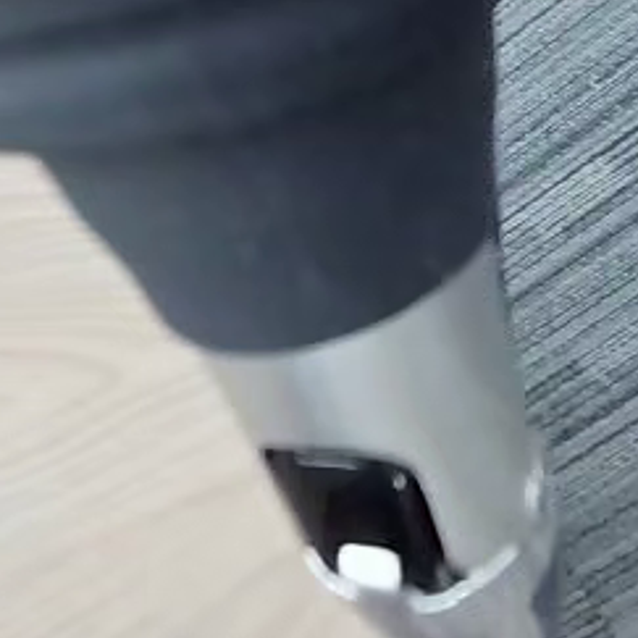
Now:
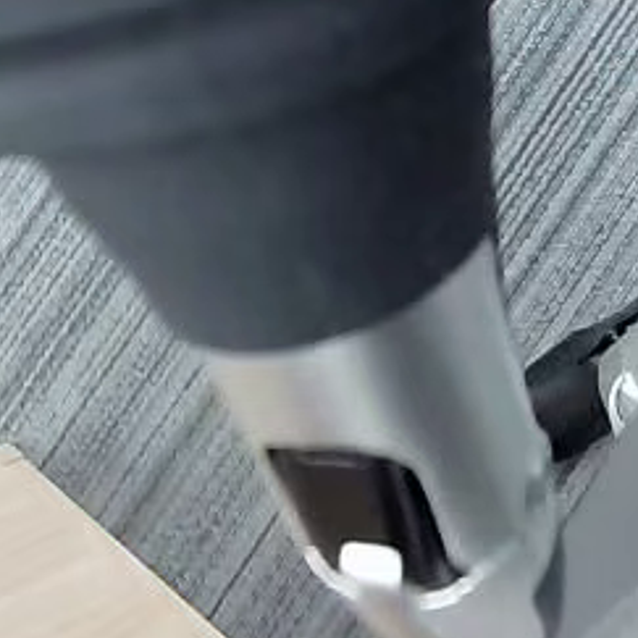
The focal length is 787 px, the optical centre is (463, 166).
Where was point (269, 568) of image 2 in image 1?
hidden
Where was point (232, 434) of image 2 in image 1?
hidden
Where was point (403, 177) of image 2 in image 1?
on the gripper
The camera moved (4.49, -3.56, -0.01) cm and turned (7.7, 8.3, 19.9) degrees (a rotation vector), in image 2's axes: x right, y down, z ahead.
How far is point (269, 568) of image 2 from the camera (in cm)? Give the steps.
Same point in image 1: hidden, so can't triangulate
Depth by eye ≈ 58.1 cm
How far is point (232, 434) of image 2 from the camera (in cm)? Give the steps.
Same point in image 1: hidden, so can't triangulate
Depth by eye ≈ 59.3 cm
